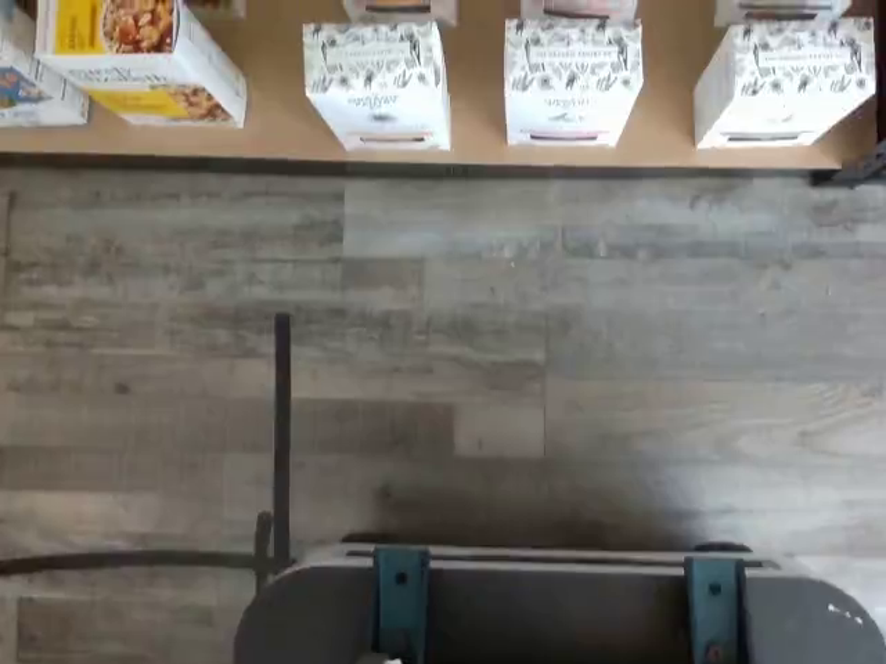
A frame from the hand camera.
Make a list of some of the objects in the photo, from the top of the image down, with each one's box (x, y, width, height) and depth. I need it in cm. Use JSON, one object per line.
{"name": "yellow and white box", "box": [36, 0, 210, 127], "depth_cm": 76.6}
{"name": "yellow and white box", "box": [0, 4, 89, 123], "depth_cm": 89.5}
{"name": "white patterned box", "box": [694, 18, 182, 130], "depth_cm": 73.2}
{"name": "white patterned box", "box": [504, 19, 140, 128], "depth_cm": 74.7}
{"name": "yellow and white box", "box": [303, 22, 147, 129], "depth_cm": 75.7}

